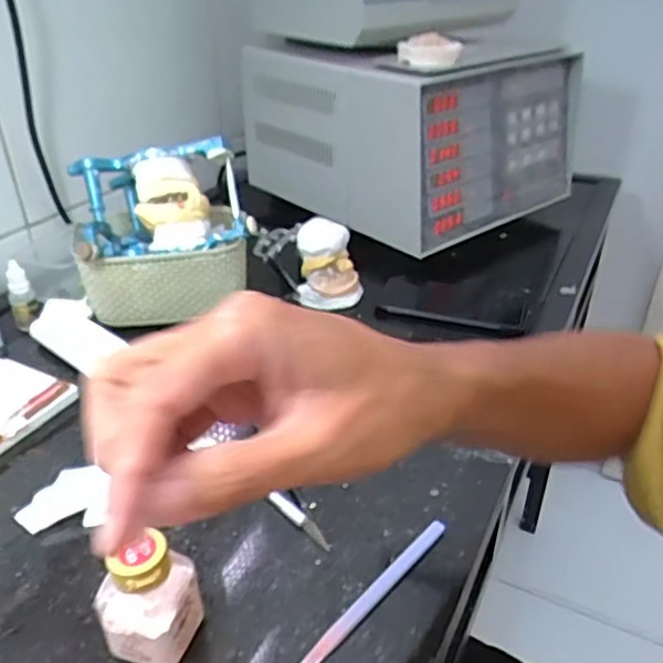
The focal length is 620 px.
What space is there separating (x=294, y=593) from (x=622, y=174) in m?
1.063

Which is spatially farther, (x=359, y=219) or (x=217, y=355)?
(x=359, y=219)

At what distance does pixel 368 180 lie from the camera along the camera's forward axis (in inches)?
29.70

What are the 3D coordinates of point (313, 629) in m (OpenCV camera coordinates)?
(-0.010, 0.169, 0.353)

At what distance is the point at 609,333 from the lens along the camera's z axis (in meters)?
0.367

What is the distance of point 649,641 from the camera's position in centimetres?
113.3

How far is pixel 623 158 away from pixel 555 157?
12.89 inches

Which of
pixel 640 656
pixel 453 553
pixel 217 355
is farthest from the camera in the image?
pixel 640 656

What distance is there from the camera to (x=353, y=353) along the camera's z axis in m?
0.213

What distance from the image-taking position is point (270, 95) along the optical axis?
2.793 ft

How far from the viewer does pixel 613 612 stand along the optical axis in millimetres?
1162

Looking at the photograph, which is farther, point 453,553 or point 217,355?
point 453,553

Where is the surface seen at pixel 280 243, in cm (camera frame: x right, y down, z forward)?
(-5.7, -9.7, 68.8)

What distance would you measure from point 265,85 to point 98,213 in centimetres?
36.5

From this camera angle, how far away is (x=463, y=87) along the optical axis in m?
0.714

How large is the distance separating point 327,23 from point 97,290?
0.511 meters

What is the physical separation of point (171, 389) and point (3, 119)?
2.111 feet

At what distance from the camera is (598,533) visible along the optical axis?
118.3 cm

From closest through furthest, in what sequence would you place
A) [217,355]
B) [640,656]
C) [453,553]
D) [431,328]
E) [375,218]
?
[217,355], [453,553], [431,328], [375,218], [640,656]

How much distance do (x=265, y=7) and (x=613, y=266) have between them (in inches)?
35.55

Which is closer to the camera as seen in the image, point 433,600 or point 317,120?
point 433,600

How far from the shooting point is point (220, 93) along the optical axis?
114.2 centimetres

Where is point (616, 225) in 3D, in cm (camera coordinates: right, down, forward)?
(57.3, -21.3, 125.4)
